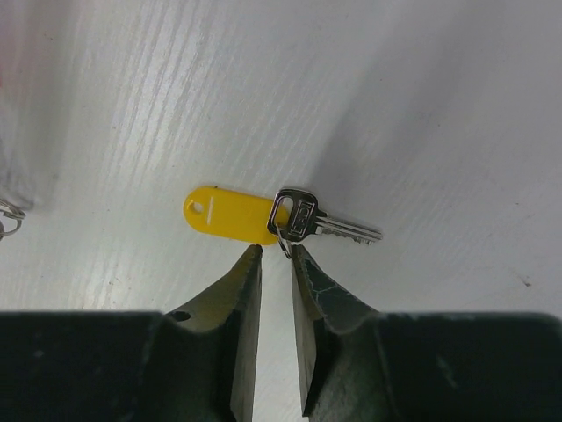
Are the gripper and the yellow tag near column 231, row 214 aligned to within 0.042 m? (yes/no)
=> Yes.
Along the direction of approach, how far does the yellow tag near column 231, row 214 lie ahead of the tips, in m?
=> Still 0.018 m.
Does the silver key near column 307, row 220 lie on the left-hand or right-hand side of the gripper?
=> That's right.
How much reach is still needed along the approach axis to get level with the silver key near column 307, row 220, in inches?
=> Around 0.6 in forward.
